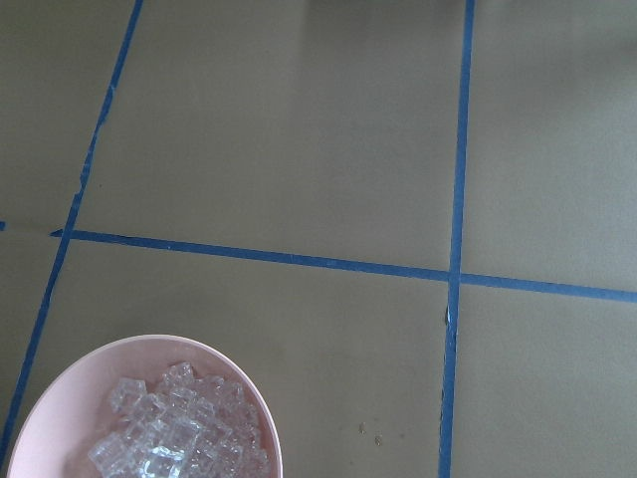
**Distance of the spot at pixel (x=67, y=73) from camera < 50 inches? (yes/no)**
yes

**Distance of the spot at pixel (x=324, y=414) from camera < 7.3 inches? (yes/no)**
no

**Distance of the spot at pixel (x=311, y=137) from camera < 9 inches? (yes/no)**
no

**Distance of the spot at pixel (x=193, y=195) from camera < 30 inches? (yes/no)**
yes

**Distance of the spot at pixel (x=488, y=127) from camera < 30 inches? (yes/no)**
yes

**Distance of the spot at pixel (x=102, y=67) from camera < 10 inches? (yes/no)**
no

